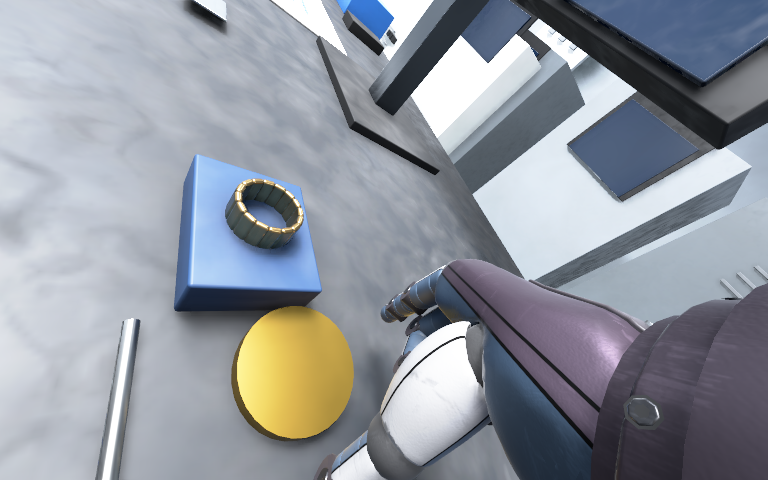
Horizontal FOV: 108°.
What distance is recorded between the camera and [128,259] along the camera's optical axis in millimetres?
138

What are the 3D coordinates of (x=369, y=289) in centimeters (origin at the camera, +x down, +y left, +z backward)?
(4.3, 1.3, -24.2)

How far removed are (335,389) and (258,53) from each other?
0.405m

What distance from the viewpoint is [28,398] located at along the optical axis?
0.315ft

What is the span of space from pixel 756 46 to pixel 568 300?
0.298m

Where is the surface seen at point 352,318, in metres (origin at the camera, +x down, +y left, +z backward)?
(0.059, 0.024, -0.211)

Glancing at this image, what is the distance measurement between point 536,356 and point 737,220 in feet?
5.618

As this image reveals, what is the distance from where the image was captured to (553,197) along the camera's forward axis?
158.4 cm

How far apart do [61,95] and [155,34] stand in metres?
0.131

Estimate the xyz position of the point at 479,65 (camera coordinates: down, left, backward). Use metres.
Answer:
(-1.129, -0.618, -1.808)

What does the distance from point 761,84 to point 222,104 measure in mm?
418

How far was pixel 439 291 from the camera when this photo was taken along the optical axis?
0.341ft

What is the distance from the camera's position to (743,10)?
0.672 feet

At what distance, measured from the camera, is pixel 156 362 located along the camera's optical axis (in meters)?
0.123

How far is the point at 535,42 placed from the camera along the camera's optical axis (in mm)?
1782

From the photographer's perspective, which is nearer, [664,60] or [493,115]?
[664,60]

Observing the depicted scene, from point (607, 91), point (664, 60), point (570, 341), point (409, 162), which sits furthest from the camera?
point (607, 91)

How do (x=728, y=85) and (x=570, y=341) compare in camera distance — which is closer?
(x=570, y=341)

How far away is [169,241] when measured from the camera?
156 mm

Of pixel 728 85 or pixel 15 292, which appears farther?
pixel 728 85

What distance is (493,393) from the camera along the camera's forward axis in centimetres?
6.0

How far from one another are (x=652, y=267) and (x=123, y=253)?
173.0 cm

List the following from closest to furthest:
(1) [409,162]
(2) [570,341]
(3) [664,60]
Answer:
(2) [570,341] < (3) [664,60] < (1) [409,162]
